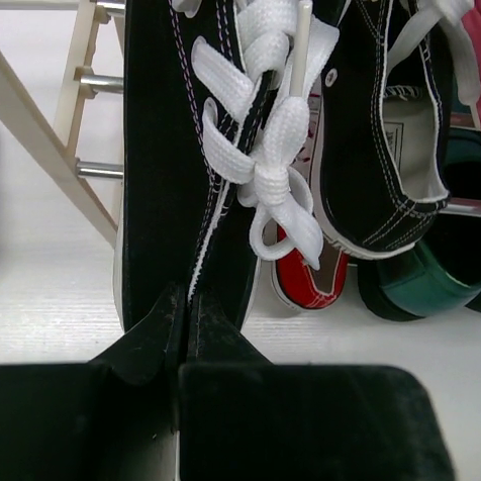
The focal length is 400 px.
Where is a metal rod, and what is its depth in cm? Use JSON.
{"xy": [100, 83], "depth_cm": 23.4}
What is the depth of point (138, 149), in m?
0.14
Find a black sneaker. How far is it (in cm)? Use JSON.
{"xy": [381, 192], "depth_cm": 15.7}
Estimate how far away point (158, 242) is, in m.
0.14
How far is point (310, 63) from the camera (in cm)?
10.5
